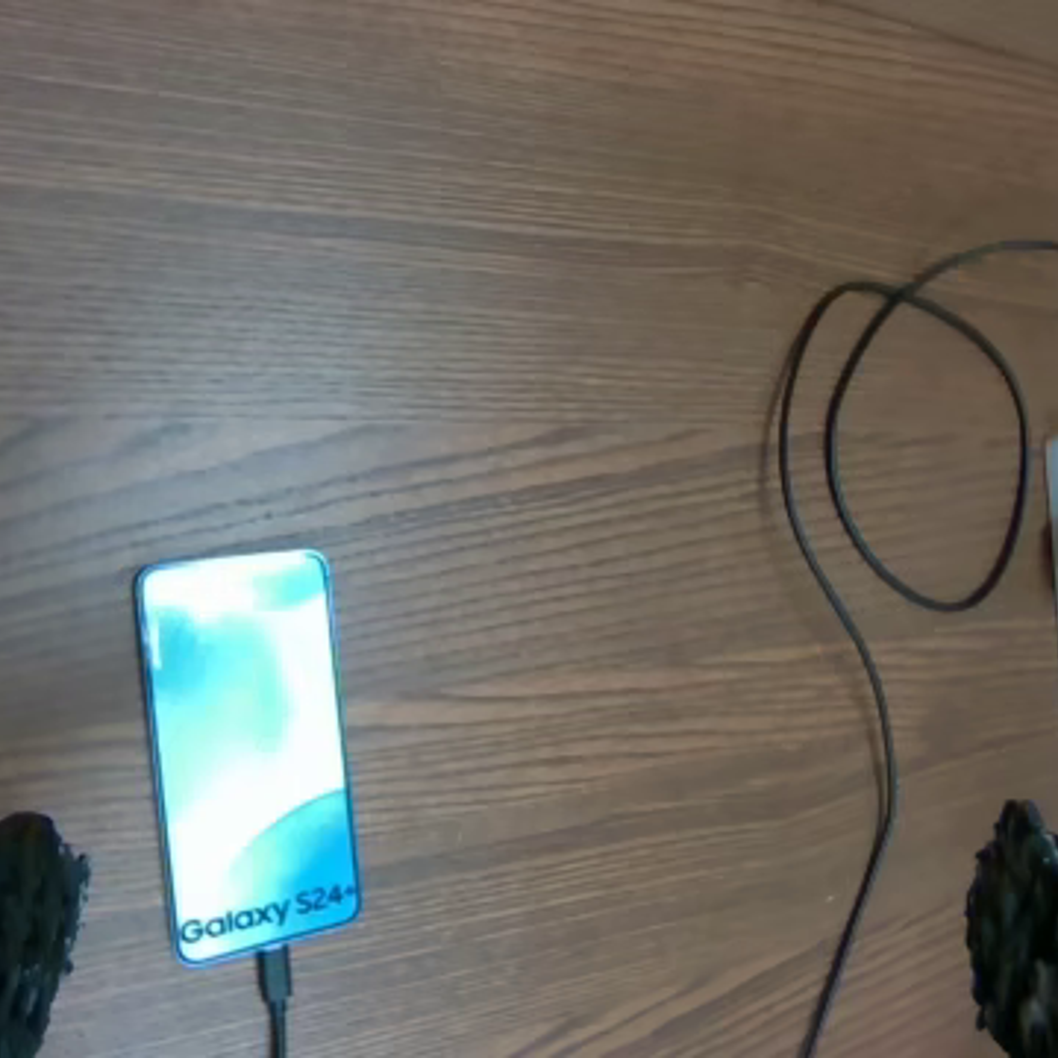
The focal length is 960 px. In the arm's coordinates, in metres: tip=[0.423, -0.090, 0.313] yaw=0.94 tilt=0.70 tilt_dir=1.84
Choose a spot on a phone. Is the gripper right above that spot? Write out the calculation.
Phone: pixel (230, 612)
Going straight down, the gripper lands at: (158, 666)
Error right in the image ≈ 0.026 m
Error up in the image ≈ 0.022 m
Image right, in the arm's axes = (cos(yaw), sin(yaw)) = (cos(0.94), sin(0.94)) = (0.590, 0.808)
Image up, in the arm's axes = (-sin(yaw), cos(yaw)) = (-0.808, 0.590)
Move = error right · image right + error up · image up = 0.026 · (0.590, 0.808) + 0.022 · (-0.808, 0.590) = (-0.002, 0.034) m
New position = tip + move = (0.423, -0.090) + (-0.002, 0.034) = (0.421, -0.056) m
Distance to move = √((-0.002)² + 0.034²) = 0.034 m
Lined up (within 0.02 m)? 0.034 ≥ 0.02, so no
